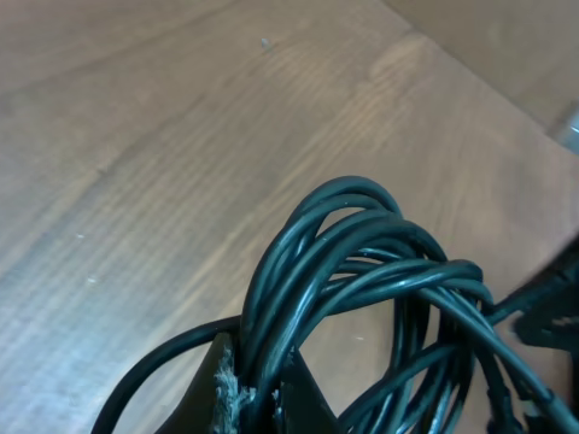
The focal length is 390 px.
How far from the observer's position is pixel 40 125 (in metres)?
0.307

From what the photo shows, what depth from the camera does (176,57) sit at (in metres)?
0.421

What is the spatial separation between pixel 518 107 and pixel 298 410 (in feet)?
2.756

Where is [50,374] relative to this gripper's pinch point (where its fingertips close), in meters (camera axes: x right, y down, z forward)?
(-0.138, 0.062, 0.132)

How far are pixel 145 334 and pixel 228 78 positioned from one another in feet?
0.974

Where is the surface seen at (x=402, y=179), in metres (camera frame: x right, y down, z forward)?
(0.134, -0.046, 0.481)

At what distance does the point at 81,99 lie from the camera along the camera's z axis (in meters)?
0.338

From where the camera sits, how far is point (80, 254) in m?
0.270

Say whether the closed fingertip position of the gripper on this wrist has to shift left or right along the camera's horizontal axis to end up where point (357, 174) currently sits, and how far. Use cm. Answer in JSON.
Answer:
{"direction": "right", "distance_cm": 8.4}

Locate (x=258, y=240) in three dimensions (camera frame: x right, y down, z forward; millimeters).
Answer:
(-28, 21, 344)

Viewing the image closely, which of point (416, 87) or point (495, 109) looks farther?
point (495, 109)

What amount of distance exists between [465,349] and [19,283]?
259mm

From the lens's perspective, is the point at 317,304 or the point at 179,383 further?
the point at 179,383

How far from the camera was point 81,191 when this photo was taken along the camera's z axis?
29.5cm

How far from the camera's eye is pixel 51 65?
342 millimetres

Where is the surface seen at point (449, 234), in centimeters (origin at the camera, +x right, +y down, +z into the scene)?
(18.4, 2.0, 46.7)

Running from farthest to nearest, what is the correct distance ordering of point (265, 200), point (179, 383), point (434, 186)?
point (434, 186)
point (265, 200)
point (179, 383)

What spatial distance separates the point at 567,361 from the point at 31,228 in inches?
21.04

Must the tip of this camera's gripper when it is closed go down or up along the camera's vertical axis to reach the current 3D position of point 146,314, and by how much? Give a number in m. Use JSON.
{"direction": "down", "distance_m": 0.035}

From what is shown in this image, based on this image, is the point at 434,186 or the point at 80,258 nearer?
the point at 80,258

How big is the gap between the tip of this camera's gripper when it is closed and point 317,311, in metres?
0.018

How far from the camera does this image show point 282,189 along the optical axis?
0.387m

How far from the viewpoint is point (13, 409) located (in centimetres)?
21.1

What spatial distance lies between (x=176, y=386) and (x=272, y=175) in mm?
214

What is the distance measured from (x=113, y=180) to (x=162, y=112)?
9.5cm

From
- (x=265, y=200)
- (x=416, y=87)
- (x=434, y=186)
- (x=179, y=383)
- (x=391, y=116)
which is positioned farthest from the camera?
(x=416, y=87)

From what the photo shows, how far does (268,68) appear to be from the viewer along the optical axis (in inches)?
18.96
